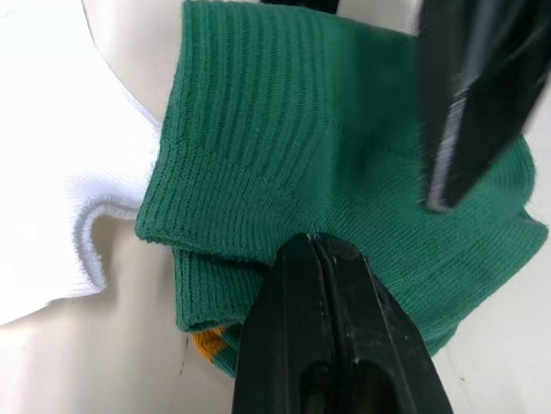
| measured depth of the spot at (67, 225) | 0.098 m |
| Euclidean distance the spot at (67, 225) to the spot at (150, 115) | 0.044 m |
| the spot at (196, 41) depth | 0.086 m |
| camera range to the spot at (342, 82) | 0.104 m |
| depth to the spot at (150, 115) | 0.122 m |
